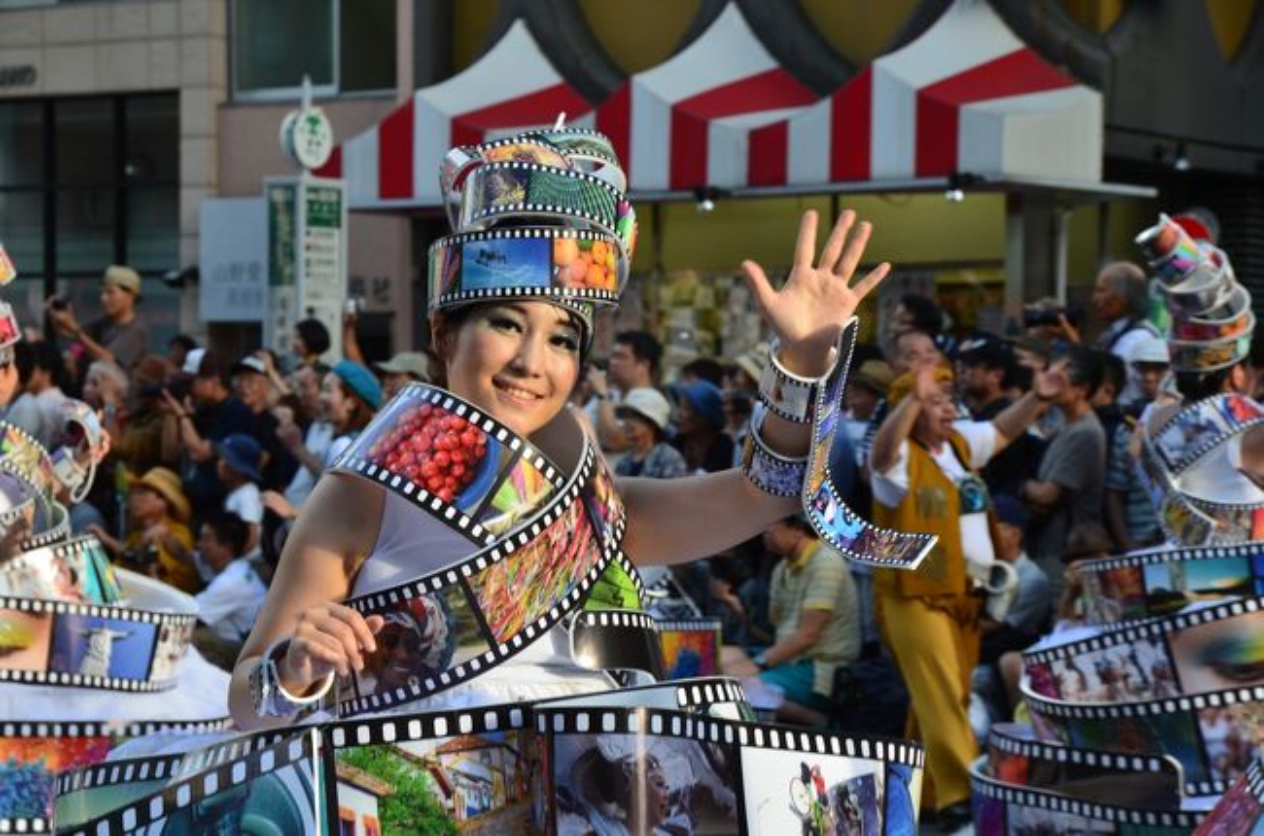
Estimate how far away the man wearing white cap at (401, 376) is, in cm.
1085.2
